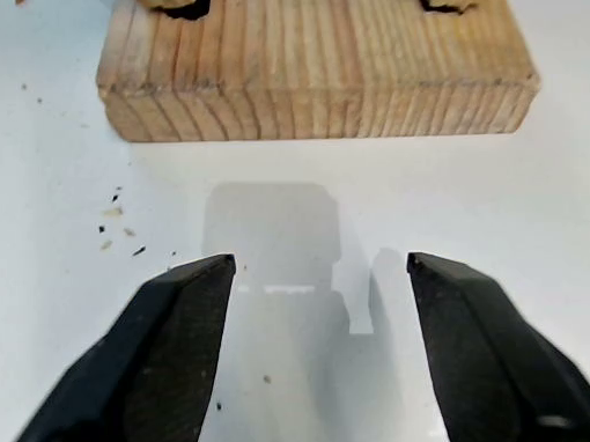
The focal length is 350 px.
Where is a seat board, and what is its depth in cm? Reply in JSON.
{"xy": [318, 53], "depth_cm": 13.2}
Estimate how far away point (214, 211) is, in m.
0.132
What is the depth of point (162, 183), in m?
0.134
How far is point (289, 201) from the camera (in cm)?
13.5
